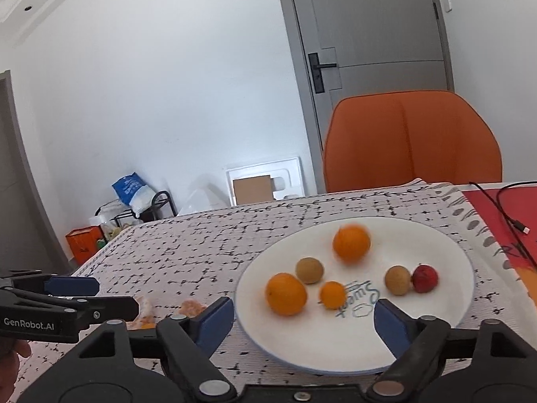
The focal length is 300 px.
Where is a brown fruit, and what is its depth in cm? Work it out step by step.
Position in the image: (310, 271)
Edge pixels: (295, 270), (323, 270)
Span in pixels = 323 - 295 = 28 px
Real span ~ 2.8 cm
Depth = focal length * real span / span in pixels = 300 * 2.8 / 28 = 30.0 cm
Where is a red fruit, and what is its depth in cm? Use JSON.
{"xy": [424, 278], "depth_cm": 23.7}
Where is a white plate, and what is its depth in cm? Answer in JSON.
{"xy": [319, 341], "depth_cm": 22.7}
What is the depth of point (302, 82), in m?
1.498
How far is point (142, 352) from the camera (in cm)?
7.7
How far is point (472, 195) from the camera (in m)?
0.409
